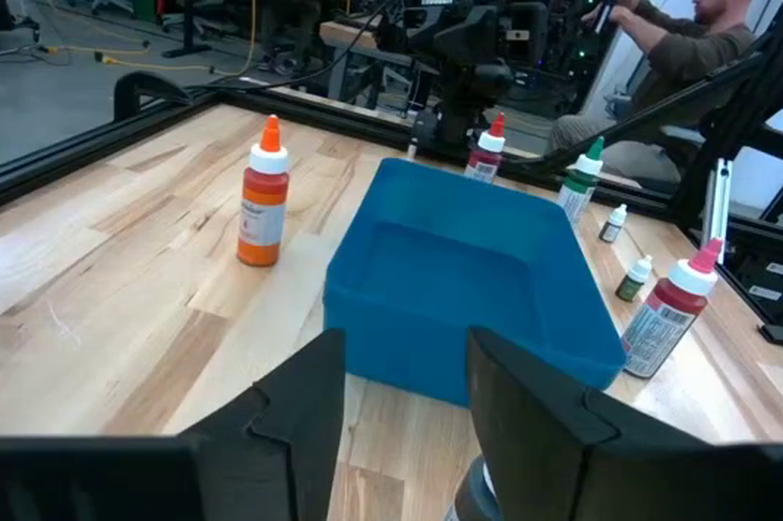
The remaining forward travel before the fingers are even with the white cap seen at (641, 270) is 34 cm.
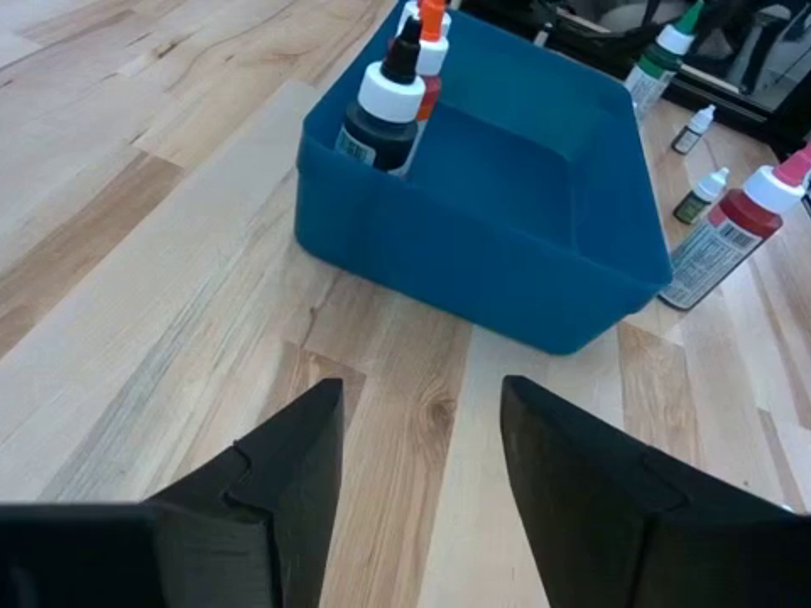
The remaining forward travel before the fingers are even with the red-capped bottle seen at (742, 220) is 22 cm.
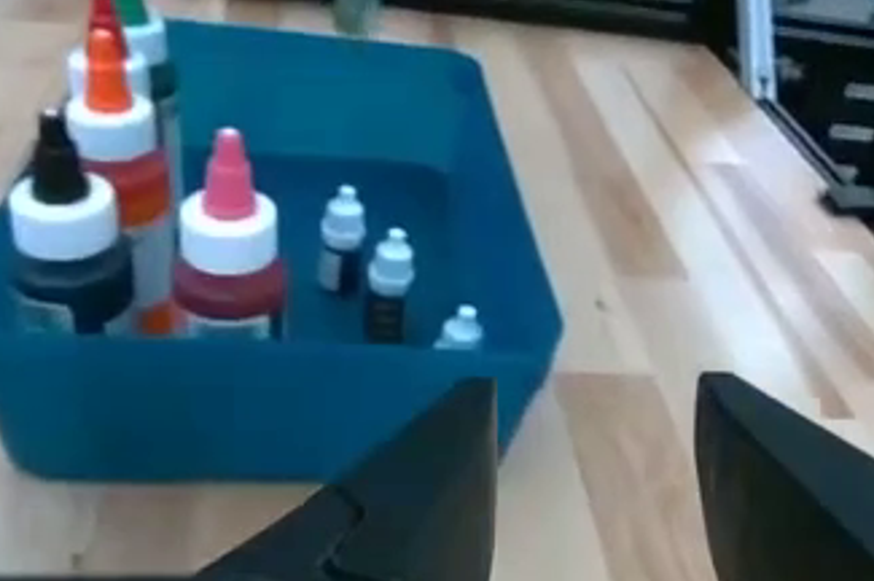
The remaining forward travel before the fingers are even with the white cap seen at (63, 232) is 14 cm.
